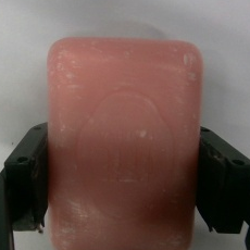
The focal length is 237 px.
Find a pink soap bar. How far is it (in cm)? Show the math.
Pixel: (124, 146)
Edges: (49, 147), (198, 147)
Size in pixels = 198 - 49 = 149 px
Real size ≈ 4.4 cm
Distance = focal length × real size / size in pixels = 237 × 4.4 / 149 = 7.0 cm
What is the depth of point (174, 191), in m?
0.070
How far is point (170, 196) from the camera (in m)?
0.070
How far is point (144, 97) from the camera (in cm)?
6.7
